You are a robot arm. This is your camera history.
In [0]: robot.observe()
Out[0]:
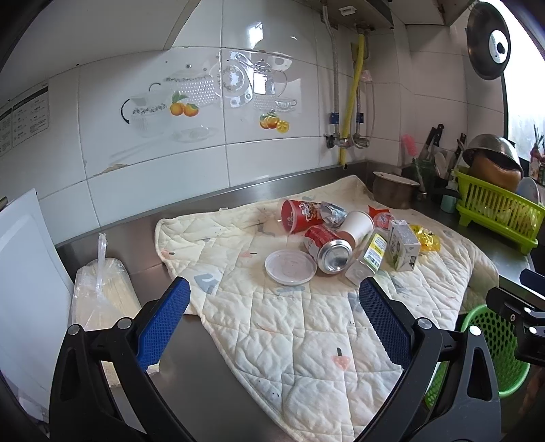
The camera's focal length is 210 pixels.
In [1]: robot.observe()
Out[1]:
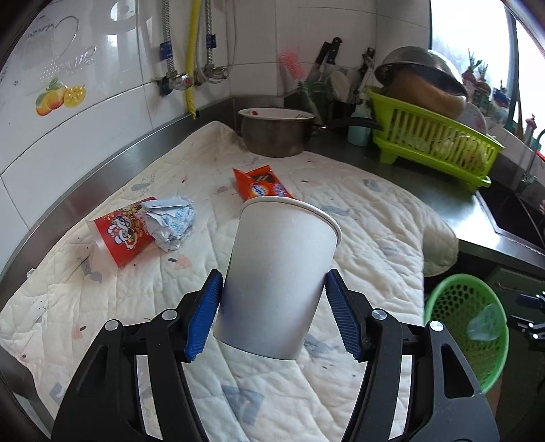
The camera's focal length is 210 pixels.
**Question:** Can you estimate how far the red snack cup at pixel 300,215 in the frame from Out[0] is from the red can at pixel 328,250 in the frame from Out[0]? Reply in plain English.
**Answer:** Looks like 0.160 metres.

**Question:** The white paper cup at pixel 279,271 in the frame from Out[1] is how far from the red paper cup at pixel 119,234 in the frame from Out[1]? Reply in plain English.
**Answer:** It's about 0.233 metres.

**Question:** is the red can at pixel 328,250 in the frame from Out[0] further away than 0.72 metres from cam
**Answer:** No

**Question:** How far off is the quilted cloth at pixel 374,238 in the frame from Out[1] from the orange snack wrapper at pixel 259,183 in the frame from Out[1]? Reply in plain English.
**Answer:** It's about 0.202 metres.

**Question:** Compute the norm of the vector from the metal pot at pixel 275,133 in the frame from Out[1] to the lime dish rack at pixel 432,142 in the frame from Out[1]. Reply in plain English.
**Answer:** It's about 0.395 metres.

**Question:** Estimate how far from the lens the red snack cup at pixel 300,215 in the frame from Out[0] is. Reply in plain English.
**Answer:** Around 0.478 metres.

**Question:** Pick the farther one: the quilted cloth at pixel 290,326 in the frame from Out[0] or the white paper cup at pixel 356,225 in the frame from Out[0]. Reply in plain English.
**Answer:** The white paper cup is further away.

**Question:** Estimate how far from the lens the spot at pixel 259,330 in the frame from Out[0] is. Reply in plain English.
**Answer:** 0.267 metres.

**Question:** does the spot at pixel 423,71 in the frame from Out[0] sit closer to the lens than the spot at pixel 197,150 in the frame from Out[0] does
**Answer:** No

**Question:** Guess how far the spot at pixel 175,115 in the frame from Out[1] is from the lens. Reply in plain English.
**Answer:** The depth is 0.416 metres.

